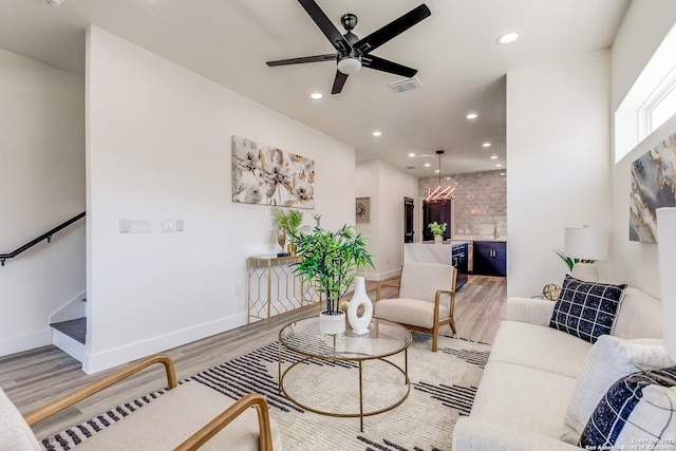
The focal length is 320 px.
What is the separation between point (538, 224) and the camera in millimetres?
3121

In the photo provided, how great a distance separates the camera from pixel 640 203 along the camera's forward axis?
205 cm

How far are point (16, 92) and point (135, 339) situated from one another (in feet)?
8.19

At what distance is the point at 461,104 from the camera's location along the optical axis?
4.03 m

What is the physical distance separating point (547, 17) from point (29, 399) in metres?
4.56

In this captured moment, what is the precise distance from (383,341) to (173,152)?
2.61m

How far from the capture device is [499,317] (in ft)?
13.4

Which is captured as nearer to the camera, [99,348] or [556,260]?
[99,348]

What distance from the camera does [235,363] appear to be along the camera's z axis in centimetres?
267

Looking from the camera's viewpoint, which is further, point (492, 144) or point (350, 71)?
point (492, 144)

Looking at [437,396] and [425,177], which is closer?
[437,396]

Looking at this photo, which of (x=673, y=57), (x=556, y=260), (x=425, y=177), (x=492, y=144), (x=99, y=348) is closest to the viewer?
(x=673, y=57)

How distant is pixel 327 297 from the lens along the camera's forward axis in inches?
84.8

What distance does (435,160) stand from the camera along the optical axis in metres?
7.12

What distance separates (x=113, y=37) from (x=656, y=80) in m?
4.08

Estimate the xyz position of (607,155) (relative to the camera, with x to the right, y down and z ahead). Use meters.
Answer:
(2.40, -0.62, 2.85)

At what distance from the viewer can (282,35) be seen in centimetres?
266

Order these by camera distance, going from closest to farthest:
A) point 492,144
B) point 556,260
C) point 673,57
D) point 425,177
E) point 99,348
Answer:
point 673,57
point 99,348
point 556,260
point 492,144
point 425,177

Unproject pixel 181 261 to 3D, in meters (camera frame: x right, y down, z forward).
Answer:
(-1.56, 0.36, 3.18)

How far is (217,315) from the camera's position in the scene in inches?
138

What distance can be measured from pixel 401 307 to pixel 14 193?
3.73 meters

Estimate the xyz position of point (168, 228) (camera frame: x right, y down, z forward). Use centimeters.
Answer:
(-163, 3, 307)

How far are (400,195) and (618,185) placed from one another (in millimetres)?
5556
